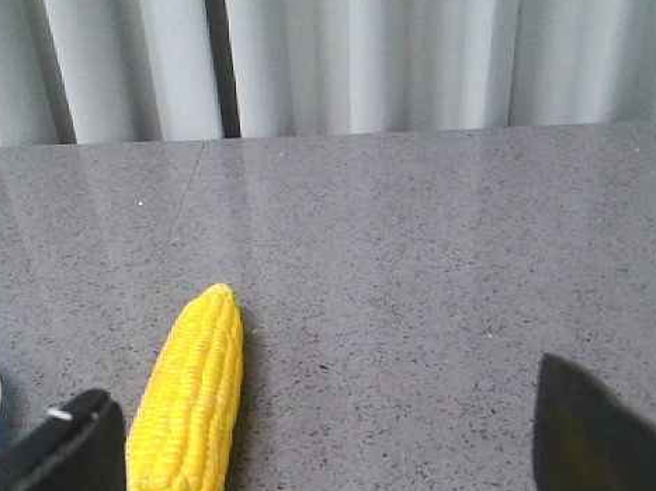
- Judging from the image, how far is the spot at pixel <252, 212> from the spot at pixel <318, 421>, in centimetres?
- Roughly 24.4 cm.
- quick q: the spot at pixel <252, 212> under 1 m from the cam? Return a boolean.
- True
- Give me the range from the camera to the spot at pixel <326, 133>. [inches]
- 29.0 in, roughly.
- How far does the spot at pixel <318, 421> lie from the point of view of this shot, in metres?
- Depth: 0.373 m.
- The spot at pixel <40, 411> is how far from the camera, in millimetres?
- 388 mm from the camera.
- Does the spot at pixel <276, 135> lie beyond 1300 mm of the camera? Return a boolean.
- False
